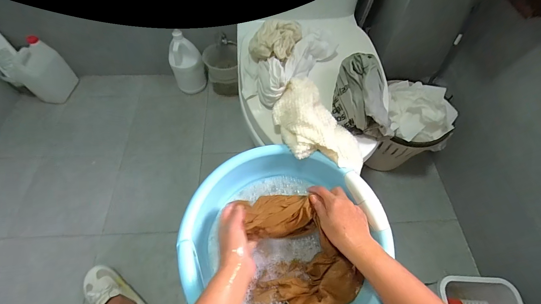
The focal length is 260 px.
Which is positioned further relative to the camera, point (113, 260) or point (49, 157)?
point (49, 157)

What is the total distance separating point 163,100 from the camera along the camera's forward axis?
114.8 cm

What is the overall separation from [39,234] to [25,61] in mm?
631

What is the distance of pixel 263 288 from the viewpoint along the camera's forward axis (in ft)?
1.484

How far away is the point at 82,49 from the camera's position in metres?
1.134

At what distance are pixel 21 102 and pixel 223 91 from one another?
901 mm

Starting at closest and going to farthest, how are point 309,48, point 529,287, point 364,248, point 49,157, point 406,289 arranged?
1. point 406,289
2. point 364,248
3. point 309,48
4. point 529,287
5. point 49,157

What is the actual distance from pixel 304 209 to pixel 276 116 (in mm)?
188

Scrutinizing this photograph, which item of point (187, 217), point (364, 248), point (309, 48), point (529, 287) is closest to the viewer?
point (364, 248)

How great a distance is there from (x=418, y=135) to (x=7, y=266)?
1300mm

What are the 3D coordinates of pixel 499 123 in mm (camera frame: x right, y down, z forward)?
(679, -83, 770)

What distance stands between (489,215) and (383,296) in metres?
0.678

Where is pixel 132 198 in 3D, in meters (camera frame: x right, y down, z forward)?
(-0.490, 0.166, 0.924)

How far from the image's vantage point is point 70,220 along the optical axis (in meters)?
0.868

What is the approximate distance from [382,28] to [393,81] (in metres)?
0.173

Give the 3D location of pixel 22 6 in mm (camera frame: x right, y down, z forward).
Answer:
(-915, -538, 960)

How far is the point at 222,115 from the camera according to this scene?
3.571 ft

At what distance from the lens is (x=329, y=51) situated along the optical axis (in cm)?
64.2

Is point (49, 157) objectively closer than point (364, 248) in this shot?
No

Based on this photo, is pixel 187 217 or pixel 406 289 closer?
pixel 406 289

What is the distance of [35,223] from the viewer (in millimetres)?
863

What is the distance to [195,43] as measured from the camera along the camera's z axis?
1.019m

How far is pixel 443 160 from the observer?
952 millimetres
